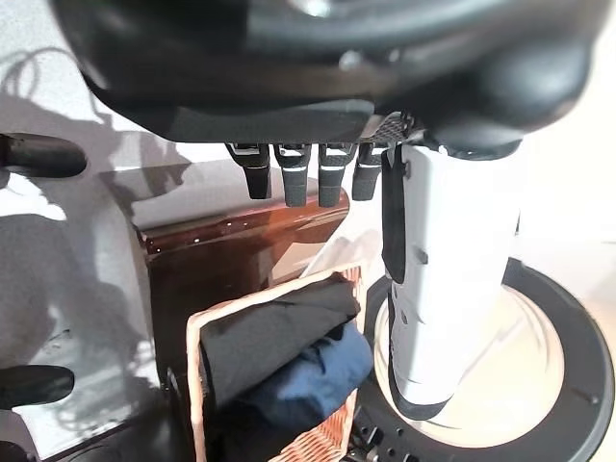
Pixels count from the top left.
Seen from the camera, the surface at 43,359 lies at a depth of 510mm.
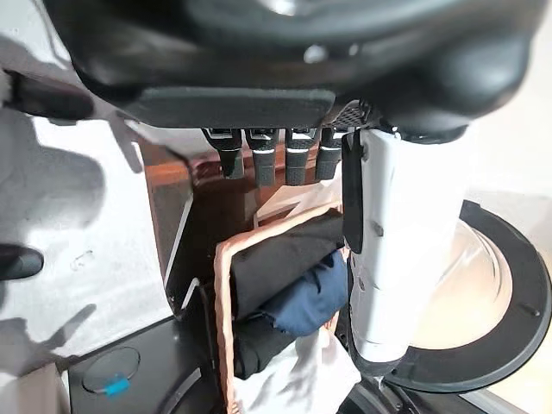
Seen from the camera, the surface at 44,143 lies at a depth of 471mm.
